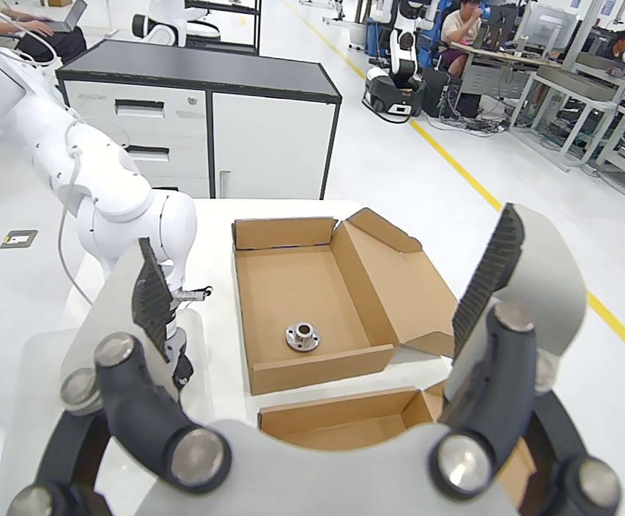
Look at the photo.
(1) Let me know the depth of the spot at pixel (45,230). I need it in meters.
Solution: 1.797 m
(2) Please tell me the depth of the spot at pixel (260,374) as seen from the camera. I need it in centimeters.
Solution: 48.0 cm
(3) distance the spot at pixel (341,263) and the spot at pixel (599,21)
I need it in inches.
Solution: 207.6 in
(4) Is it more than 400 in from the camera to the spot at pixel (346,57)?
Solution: no
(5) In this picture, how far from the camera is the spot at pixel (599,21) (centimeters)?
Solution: 359.5 cm
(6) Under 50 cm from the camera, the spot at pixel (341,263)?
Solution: no
